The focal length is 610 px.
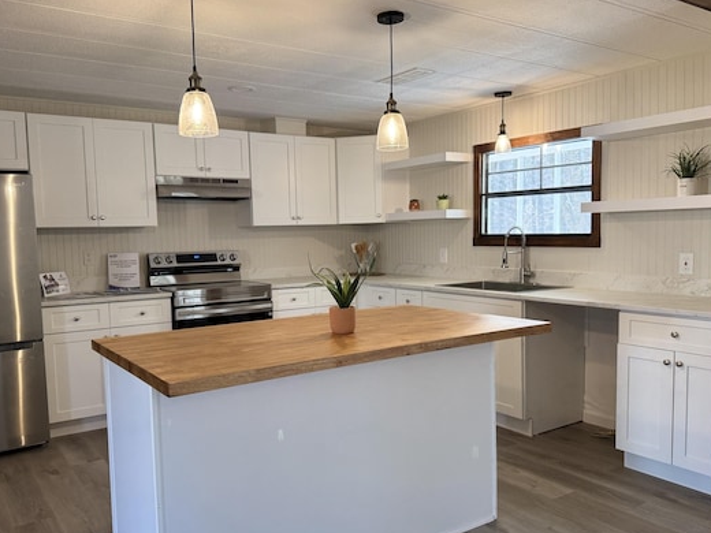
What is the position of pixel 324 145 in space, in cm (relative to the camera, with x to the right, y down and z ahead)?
(-26, -103, 524)

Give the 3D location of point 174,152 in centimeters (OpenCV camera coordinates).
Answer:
(-134, -84, 449)

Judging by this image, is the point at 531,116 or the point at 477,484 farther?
the point at 531,116

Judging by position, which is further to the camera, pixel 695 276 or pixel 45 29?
pixel 695 276

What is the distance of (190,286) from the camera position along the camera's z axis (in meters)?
4.72

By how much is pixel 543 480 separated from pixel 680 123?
199cm

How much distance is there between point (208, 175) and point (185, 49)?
1.54m

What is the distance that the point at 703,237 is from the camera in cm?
350

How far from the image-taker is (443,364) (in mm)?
2560

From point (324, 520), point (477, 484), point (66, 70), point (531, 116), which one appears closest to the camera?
point (324, 520)

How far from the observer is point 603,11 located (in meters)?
2.79

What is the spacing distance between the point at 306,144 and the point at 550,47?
2.36 meters

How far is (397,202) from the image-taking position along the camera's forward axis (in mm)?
5351

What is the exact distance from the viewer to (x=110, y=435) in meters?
2.39

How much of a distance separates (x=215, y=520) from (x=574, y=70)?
323cm

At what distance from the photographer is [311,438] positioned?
2.20 meters

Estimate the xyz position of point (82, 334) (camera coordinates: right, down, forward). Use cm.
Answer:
(-180, 45, 397)

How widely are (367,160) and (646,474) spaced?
3.18 meters

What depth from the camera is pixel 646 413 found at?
10.4 ft

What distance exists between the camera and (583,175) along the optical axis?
4.14 metres

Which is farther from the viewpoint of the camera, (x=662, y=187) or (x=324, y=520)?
(x=662, y=187)

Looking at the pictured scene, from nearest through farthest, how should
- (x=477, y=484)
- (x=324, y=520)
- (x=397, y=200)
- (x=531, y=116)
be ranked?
(x=324, y=520) < (x=477, y=484) < (x=531, y=116) < (x=397, y=200)

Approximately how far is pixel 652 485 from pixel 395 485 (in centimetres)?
149
